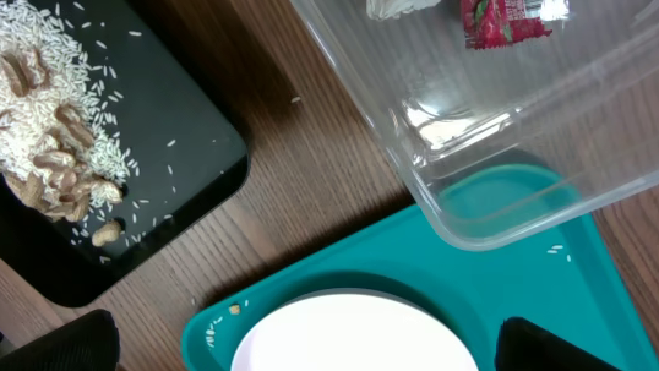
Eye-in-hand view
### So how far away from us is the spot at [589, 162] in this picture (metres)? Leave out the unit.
0.247

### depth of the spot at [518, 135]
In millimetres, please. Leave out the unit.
243

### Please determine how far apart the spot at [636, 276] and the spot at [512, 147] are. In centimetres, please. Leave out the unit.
13.1

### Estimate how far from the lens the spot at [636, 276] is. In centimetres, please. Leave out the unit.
27.5

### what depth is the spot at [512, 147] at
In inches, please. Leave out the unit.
9.7

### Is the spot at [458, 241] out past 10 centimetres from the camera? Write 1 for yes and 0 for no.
1

